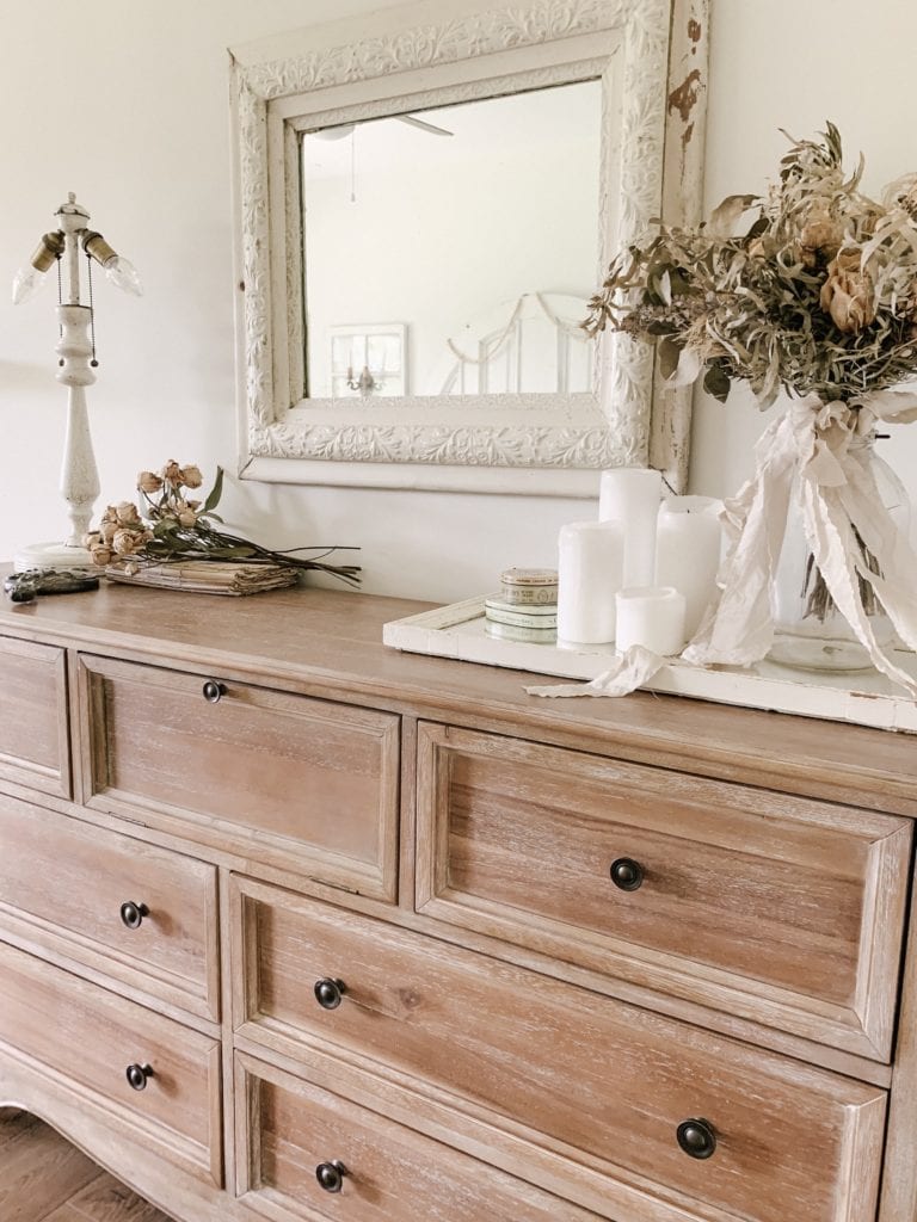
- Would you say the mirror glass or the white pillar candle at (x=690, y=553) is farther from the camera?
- The mirror glass
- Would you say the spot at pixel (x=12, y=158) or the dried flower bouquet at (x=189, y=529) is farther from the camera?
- The spot at pixel (x=12, y=158)
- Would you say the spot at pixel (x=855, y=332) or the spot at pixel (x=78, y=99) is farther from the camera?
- The spot at pixel (x=78, y=99)
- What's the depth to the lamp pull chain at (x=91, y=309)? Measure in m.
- 2.09 m
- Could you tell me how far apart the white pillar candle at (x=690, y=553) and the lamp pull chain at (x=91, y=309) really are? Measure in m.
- 1.11 m
